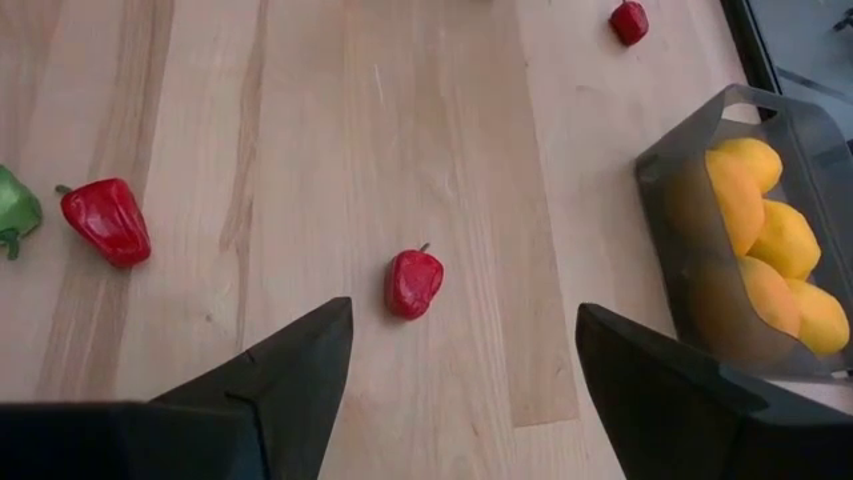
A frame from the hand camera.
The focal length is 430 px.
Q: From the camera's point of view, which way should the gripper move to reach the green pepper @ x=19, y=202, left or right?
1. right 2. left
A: 2
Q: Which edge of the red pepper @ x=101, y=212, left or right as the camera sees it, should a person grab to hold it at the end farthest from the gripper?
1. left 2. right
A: 1
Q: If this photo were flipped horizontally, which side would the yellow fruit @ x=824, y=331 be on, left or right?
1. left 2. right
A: 1
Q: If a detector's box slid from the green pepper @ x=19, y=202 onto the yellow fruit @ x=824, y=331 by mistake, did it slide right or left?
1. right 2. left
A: 1
